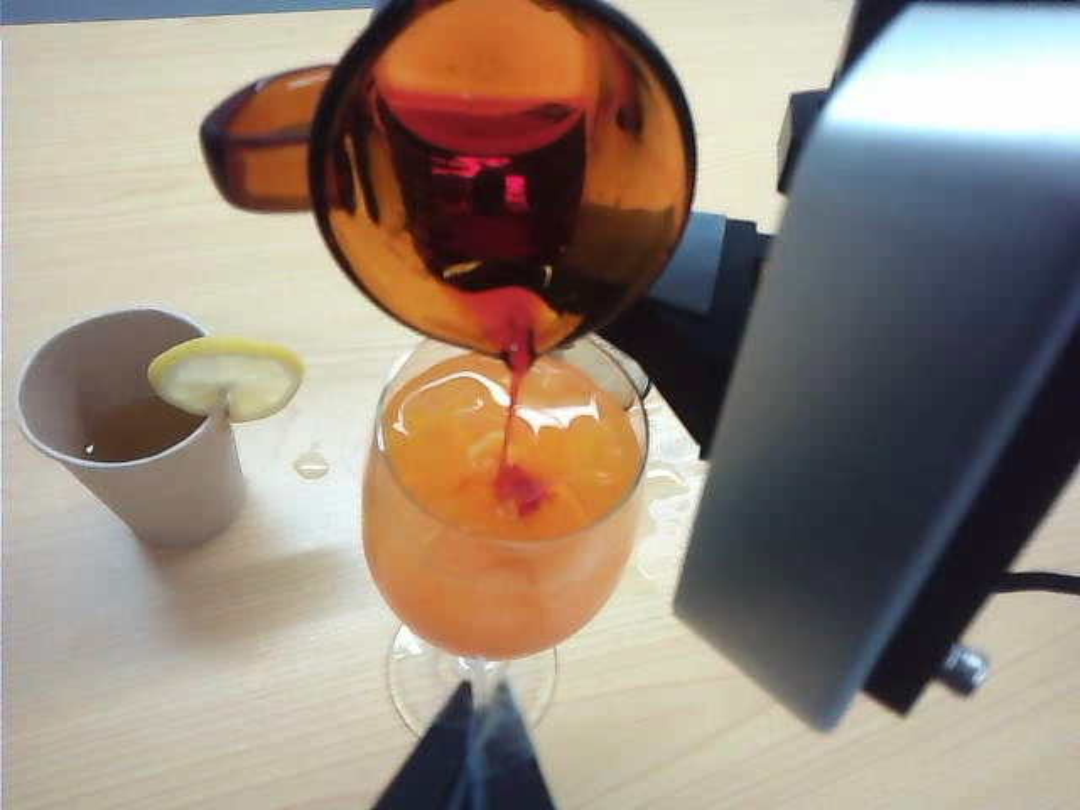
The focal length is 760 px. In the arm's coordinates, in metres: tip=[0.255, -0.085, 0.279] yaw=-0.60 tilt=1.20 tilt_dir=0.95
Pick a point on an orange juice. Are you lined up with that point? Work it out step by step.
Orange juice: at (507, 471)
Going straight down, the gripper lands: below the image
Gap right in the image ≈ 0.000 m
Gap up in the image ≈ 0.073 m
Image right, in the arm's axes = (cos(yaw), sin(yaw)) = (cos(-0.60), sin(-0.60)) = (0.825, -0.565)
Image up, in the arm's axes = (-sin(yaw), cos(yaw)) = (0.565, 0.825)
Move = gap right × image right + gap up × image up = 0.000 × (0.825, -0.565) + 0.073 × (0.565, 0.825) = (0.041, 0.060) m
Target = tip + move = (0.255, -0.085) + (0.041, 0.060) = (0.296, -0.025) m
Length of the move = √(0.041² + 0.060²) = 0.073 m
Lined up (within 0.02 m)? 0.073 ≥ 0.02, so no
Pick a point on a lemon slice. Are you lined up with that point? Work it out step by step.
Lemon slice: at (226, 373)
Going straight down, the gripper lands: below the image
Gap right in the image ≈ -0.108 m
Gap up in the image ≈ 0.159 m
Image right, in the arm's axes = (cos(yaw), sin(yaw)) = (cos(-0.60), sin(-0.60)) = (0.825, -0.565)
Image up, in the arm's axes = (-sin(yaw), cos(yaw)) = (0.565, 0.825)
Move = gap right × image right + gap up × image up = -0.108 × (0.825, -0.565) + 0.159 × (0.565, 0.825) = (0.001, 0.192) m
Target = tip + move = (0.255, -0.085) + (0.001, 0.192) = (0.256, 0.107) m
Length of the move = √(0.001² + 0.192²) = 0.192 m
Lined up (within 0.02 m)? 0.192 ≥ 0.02, so no
